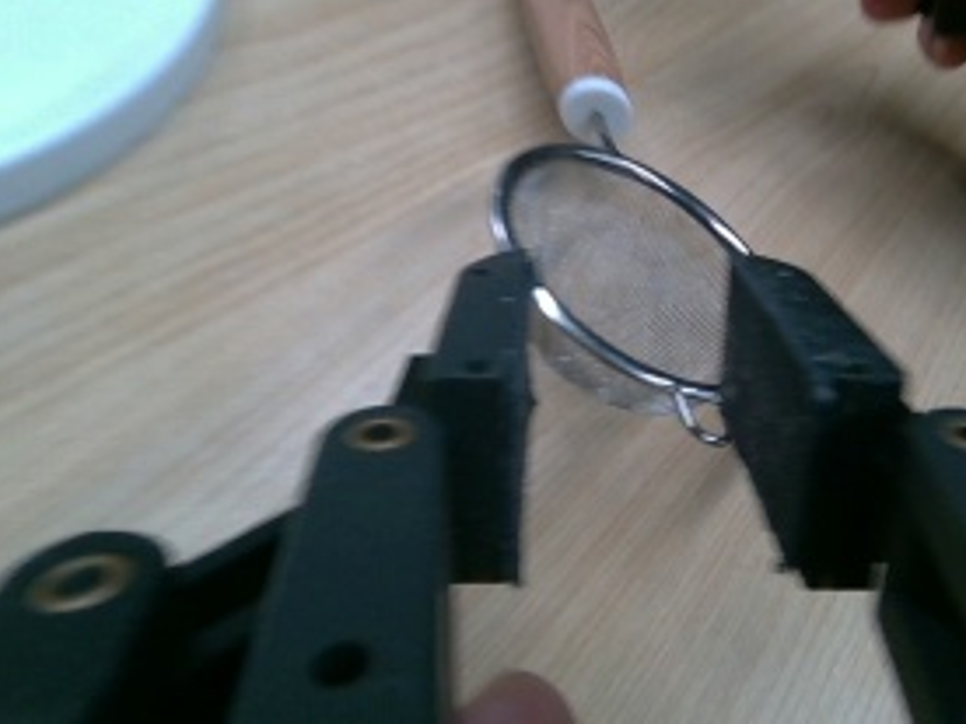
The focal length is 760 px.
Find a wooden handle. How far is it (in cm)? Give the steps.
Position in the image: (572, 40)
Edge pixels: (533, 34), (596, 13)
Apparent span = √((596 − 533)² + (34 − 13)²) = 66 px
Actual span ≈ 1.8 cm
Depth = focal length × actual span / apparent span = 760 × 1.8 / 66 = 20.7 cm
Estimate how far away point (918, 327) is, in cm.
21.6
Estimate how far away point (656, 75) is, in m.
0.251
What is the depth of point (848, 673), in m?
0.147
